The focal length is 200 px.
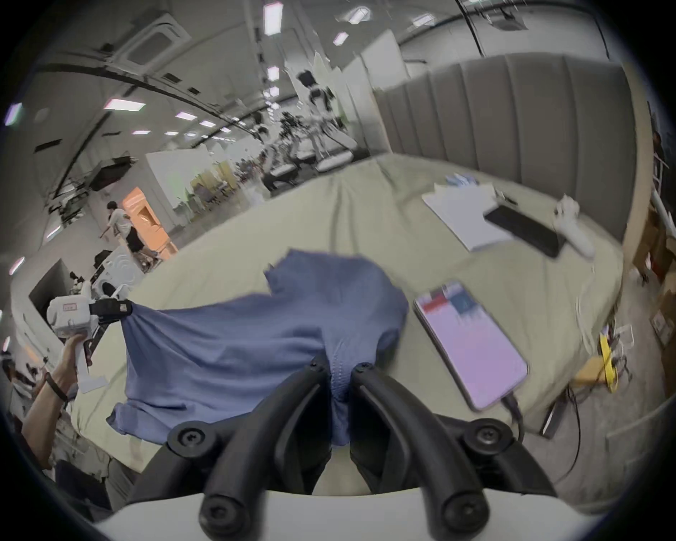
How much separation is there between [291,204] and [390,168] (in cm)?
42.0

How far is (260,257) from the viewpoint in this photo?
19.38 inches

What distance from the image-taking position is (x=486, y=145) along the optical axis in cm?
40.2

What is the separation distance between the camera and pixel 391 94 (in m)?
0.670

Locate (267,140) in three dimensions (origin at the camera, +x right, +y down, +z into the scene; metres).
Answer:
(-1.308, -2.382, 3.128)

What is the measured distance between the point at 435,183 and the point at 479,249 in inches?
11.69

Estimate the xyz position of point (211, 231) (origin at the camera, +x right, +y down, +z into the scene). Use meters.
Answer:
(-0.710, -0.215, 0.994)

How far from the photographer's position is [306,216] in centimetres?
60.7

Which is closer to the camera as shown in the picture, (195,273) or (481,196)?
(481,196)

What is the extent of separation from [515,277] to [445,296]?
11.3cm

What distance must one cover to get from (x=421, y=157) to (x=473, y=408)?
884 mm

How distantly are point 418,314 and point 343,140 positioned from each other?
265.3 cm

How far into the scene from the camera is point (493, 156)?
39.8 centimetres

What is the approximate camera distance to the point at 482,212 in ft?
1.077

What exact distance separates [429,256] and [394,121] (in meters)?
0.850

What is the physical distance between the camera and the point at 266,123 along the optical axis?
3.053 m

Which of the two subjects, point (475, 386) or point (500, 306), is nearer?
point (475, 386)

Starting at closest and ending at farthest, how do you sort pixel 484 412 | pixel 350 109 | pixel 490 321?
pixel 484 412, pixel 490 321, pixel 350 109

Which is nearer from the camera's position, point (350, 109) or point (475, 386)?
point (475, 386)

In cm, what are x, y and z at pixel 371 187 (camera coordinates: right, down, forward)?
(10.8, -26.5, 61.5)

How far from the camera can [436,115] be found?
0.519 meters

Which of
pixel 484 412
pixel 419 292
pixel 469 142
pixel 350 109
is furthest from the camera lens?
pixel 350 109

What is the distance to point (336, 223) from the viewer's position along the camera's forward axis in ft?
1.609
